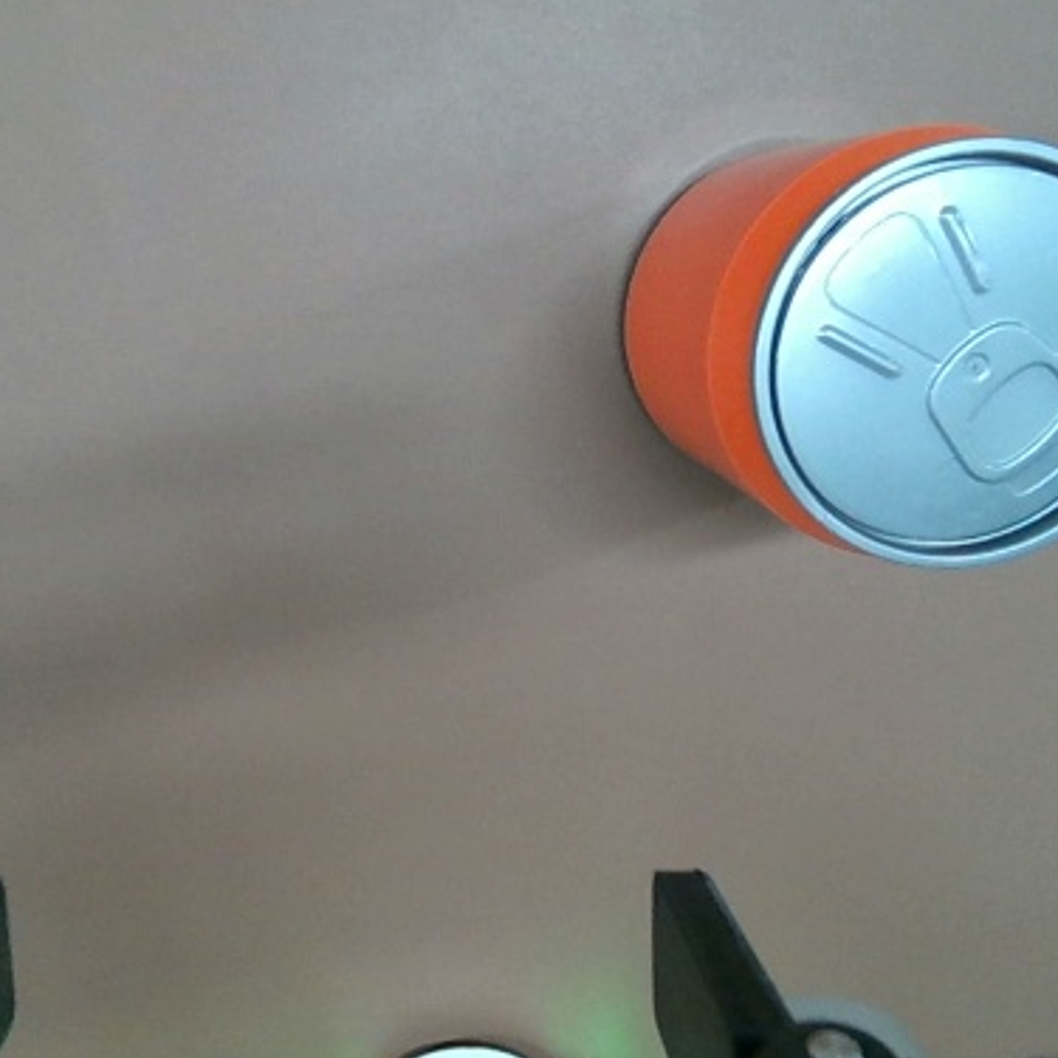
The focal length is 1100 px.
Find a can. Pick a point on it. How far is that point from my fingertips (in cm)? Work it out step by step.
Where the fingertips would meet: at (332, 890), depth ≈ 16.4 cm
Can: at (909, 331), depth ≈ 41.1 cm
Forward = object depth − fingertip depth = 41.1 − 16.4 = 24.7 cm
Right of the fingertips ≈ 20.2 cm
Down from the fingertips ≈ -12.1 cm
Straight-line distance = √(forward² + right² + down²) = √(24.7² + 20.2² + (-12.1)²) = 34.1 cm
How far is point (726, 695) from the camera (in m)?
0.667
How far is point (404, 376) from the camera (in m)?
0.618
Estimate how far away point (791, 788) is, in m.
0.682
